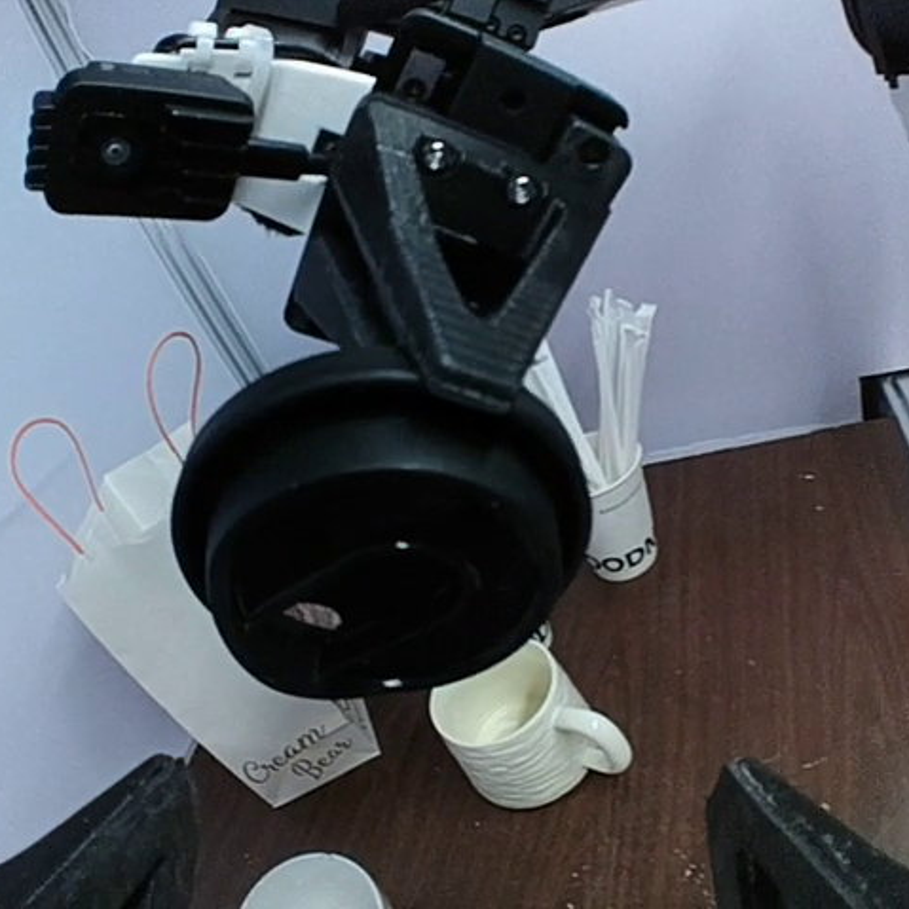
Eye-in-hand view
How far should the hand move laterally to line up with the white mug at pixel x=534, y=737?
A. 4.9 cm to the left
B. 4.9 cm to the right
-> B
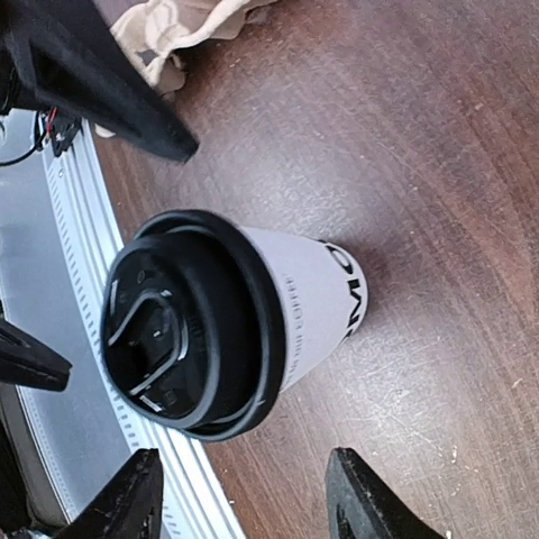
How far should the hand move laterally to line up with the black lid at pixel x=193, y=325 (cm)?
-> 1.5 cm to the left.
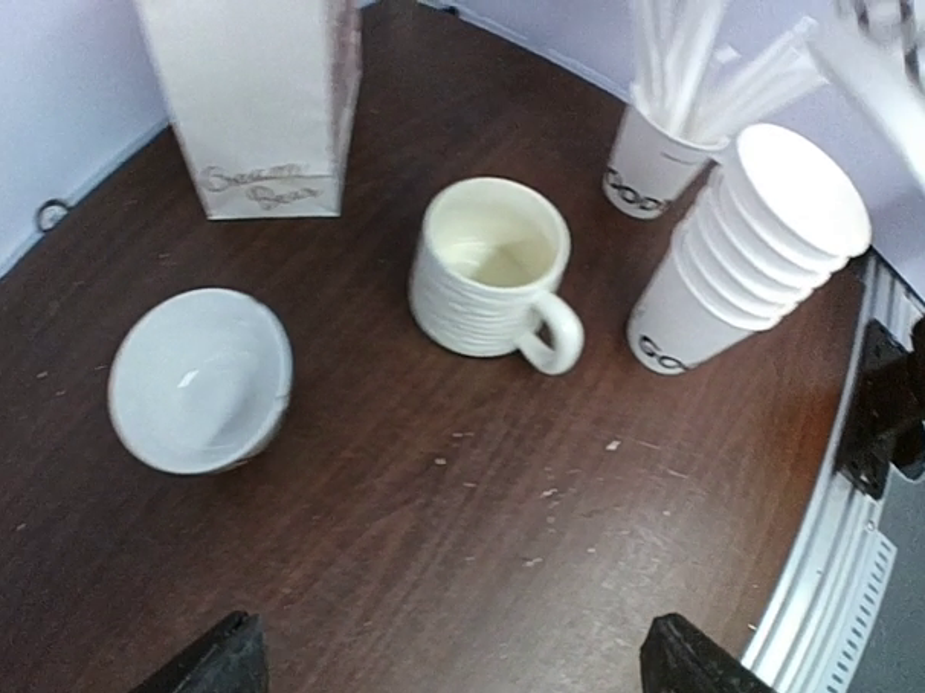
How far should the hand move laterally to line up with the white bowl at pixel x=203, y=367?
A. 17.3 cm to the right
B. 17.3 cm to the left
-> B
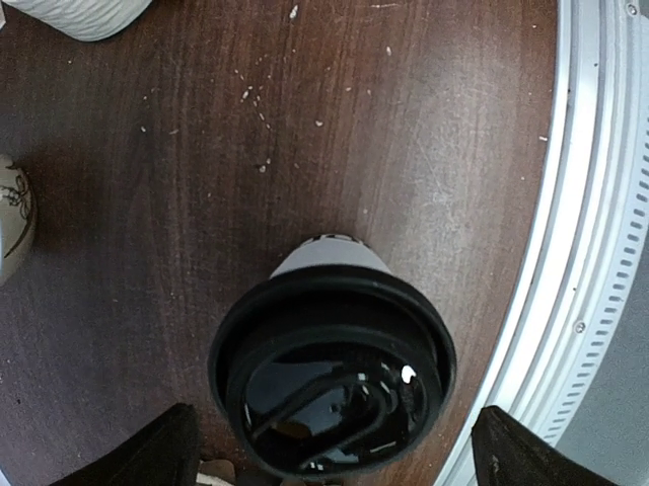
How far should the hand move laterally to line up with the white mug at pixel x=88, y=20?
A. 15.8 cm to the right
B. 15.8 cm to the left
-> B
